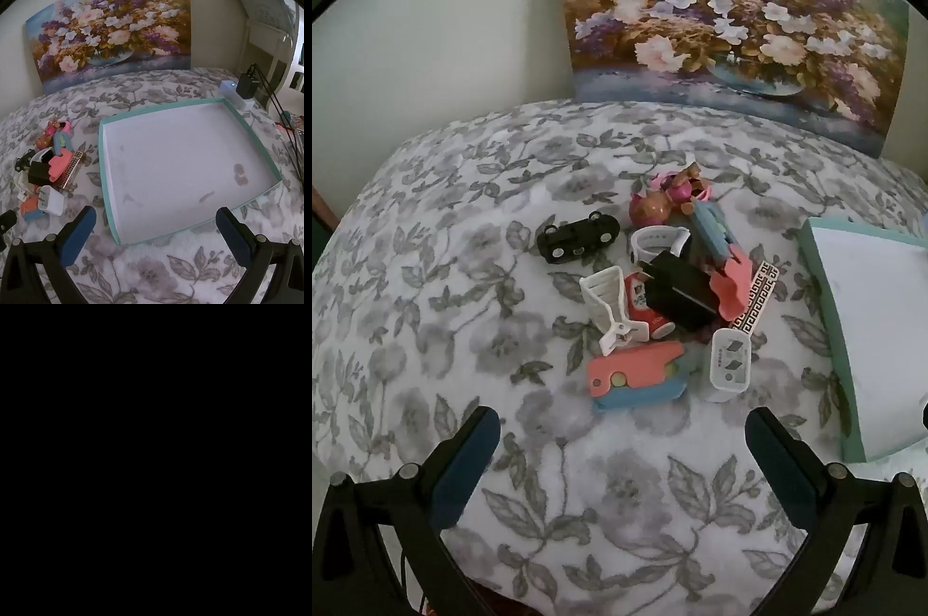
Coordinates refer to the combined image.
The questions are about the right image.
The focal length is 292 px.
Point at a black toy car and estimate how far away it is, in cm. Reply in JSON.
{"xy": [576, 236], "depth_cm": 24.7}
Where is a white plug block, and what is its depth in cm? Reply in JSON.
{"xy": [728, 366], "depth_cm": 17.4}
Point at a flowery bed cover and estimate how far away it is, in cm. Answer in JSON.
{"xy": [432, 294], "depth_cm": 26.6}
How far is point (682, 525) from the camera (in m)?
0.17
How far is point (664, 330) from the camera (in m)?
0.22
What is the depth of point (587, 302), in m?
0.20
